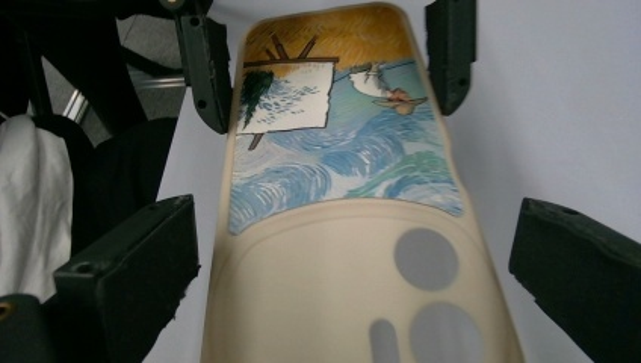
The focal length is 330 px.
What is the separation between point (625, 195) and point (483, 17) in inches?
7.64

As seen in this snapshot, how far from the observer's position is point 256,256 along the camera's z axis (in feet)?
0.314

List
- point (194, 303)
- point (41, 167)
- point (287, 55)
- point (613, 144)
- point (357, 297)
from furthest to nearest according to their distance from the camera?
point (41, 167) > point (613, 144) > point (194, 303) > point (287, 55) > point (357, 297)

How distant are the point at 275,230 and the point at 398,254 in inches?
1.46

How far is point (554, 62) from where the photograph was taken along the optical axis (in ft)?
0.887

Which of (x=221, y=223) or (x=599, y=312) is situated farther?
(x=221, y=223)

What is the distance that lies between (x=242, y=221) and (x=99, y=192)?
288mm

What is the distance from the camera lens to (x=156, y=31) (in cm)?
116.0

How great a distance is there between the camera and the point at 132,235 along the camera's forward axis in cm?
6.6

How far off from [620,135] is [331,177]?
244 millimetres

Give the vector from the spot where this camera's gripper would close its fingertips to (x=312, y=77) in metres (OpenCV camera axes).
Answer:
(-0.012, -0.049, 0.022)

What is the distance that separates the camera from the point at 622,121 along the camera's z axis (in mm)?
237

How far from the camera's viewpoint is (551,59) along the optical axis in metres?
0.272

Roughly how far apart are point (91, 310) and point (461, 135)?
0.782ft

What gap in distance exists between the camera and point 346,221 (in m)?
0.101

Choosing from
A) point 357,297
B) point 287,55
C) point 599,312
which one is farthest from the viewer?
point 287,55

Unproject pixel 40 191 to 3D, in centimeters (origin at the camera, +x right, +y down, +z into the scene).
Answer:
(-22.9, 0.8, 26.6)

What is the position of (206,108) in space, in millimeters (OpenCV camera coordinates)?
(-42, -27, 121)

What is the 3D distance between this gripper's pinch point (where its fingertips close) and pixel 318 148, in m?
0.020

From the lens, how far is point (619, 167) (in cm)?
21.9

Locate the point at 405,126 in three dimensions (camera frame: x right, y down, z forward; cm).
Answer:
(3.1, -2.0, 12.0)

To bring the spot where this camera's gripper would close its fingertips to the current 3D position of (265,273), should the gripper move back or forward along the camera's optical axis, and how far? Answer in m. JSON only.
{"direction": "back", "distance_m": 0.019}

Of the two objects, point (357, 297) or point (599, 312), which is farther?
point (357, 297)

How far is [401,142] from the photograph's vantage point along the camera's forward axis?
116 millimetres

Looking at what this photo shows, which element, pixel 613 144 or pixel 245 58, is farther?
pixel 613 144

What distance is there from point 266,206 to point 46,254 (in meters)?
0.253

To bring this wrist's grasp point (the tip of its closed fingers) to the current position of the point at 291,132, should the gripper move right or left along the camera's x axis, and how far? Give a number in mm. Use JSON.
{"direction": "left", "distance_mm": 19}
